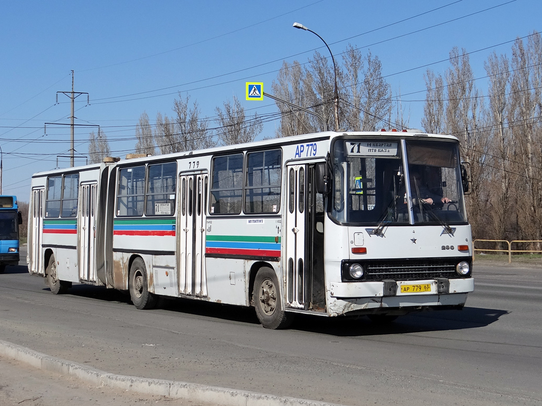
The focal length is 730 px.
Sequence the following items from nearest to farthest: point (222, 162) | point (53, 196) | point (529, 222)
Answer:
1. point (222, 162)
2. point (53, 196)
3. point (529, 222)

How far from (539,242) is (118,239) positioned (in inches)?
1048

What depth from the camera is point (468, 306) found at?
15026mm

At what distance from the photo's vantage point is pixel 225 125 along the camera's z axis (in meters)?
60.9

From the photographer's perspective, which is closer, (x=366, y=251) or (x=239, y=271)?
(x=366, y=251)

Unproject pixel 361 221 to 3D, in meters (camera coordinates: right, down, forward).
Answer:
(1.32, 0.27, 10.70)

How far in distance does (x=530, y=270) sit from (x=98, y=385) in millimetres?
23982

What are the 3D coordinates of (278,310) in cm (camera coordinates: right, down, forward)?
(12, 174, 1185)

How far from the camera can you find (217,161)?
541 inches

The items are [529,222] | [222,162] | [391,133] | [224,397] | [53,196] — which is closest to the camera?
[224,397]

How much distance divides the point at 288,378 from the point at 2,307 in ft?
34.1

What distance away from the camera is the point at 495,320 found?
41.5 feet

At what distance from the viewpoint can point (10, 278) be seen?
88.1 feet

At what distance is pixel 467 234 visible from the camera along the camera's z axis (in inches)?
444

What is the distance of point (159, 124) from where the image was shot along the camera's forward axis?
7110 centimetres

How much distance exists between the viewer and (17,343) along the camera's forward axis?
34.0 ft

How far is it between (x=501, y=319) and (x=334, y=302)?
152 inches

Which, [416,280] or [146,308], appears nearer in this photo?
[416,280]

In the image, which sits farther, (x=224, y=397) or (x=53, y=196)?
(x=53, y=196)

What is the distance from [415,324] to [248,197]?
3.57 metres

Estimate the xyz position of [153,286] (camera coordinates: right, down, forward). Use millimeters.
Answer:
(-2478, 1761, 15439)

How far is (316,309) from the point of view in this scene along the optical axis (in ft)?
36.1

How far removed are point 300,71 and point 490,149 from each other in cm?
1591
